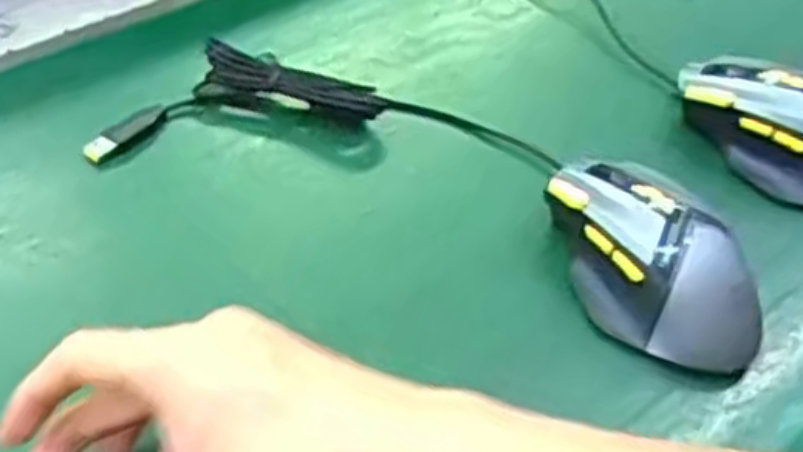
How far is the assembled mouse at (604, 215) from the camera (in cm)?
50.7
